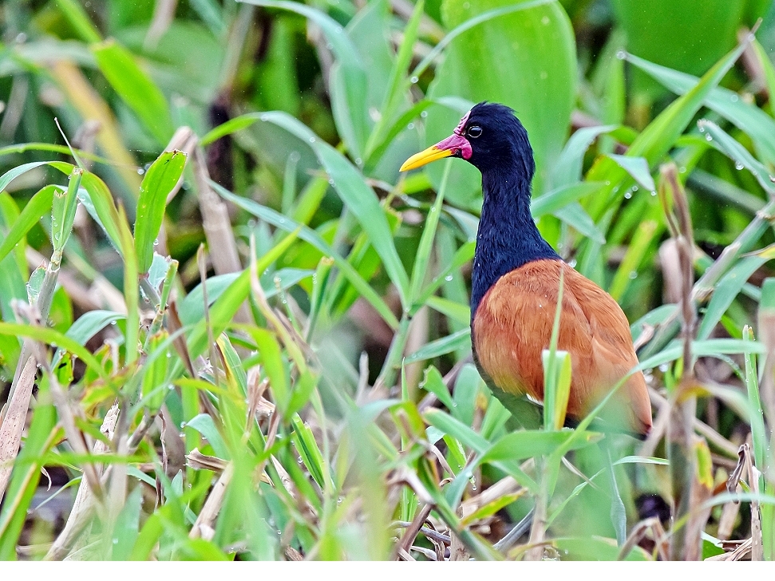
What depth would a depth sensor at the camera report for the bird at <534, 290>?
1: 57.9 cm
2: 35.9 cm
1
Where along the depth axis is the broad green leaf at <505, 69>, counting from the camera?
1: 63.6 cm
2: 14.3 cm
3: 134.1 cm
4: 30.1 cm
1
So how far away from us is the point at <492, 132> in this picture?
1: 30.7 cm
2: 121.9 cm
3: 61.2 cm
3
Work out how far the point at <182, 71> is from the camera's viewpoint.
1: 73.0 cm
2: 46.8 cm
1
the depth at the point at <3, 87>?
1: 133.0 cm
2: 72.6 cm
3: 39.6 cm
2
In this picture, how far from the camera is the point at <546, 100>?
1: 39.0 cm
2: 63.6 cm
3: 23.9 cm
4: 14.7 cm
2
